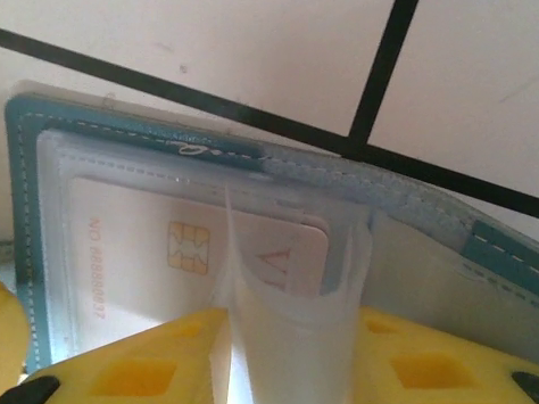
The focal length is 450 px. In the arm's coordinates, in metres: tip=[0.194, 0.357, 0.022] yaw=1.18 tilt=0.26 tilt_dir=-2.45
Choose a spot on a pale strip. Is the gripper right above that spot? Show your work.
Pale strip: pixel (295, 398)
Going straight down, the gripper lands at: (281, 329)
Error right in the picture ≈ 0.003 m
Error up in the picture ≈ -0.018 m
Picture right, in the arm's axes = (cos(yaw), sin(yaw)) = (cos(1.18), sin(1.18)) = (0.381, 0.925)
Picture up, in the arm's axes = (-sin(yaw), cos(yaw)) = (-0.925, 0.381)
Move = error right × picture right + error up × picture up = 0.003 × (0.381, 0.925) + (-0.018) × (-0.925, 0.381) = (0.018, -0.004) m
Target = tip + move = (0.194, 0.357) + (0.018, -0.004) = (0.212, 0.353) m
Distance to move = √(0.018² + (-0.004)²) = 0.018 m
Lined up (within 0.02 m)? 0.018 < 0.02, so yes
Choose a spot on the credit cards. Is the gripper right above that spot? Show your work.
Credit cards: pixel (135, 239)
Going straight down, the gripper lands at: (281, 329)
Error right in the picture ≈ -0.033 m
Error up in the picture ≈ 0.015 m
Picture right, in the arm's axes = (cos(yaw), sin(yaw)) = (cos(1.18), sin(1.18)) = (0.381, 0.925)
Picture up, in the arm's axes = (-sin(yaw), cos(yaw)) = (-0.925, 0.381)
Move = error right × picture right + error up × picture up = -0.033 × (0.381, 0.925) + 0.015 × (-0.925, 0.381) = (-0.026, -0.025) m
Target = tip + move = (0.194, 0.357) + (-0.026, -0.025) = (0.168, 0.332) m
Distance to move = √((-0.026)² + (-0.025)²) = 0.036 m
Lined up (within 0.02 m)? 0.036 ≥ 0.02, so no
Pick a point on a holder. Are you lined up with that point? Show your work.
Holder: pixel (27, 228)
Going straight down, the gripper lands at: (281, 329)
Error right in the picture ≈ -0.063 m
Error up in the picture ≈ 0.014 m
Picture right, in the arm's axes = (cos(yaw), sin(yaw)) = (cos(1.18), sin(1.18)) = (0.381, 0.925)
Picture up, in the arm's axes = (-sin(yaw), cos(yaw)) = (-0.925, 0.381)
Move = error right × picture right + error up × picture up = -0.063 × (0.381, 0.925) + 0.014 × (-0.925, 0.381) = (-0.037, -0.053) m
Target = tip + move = (0.194, 0.357) + (-0.037, -0.053) = (0.157, 0.304) m
Distance to move = √((-0.037)² + (-0.053)²) = 0.065 m
Lined up (within 0.02 m)? 0.065 ≥ 0.02, so no
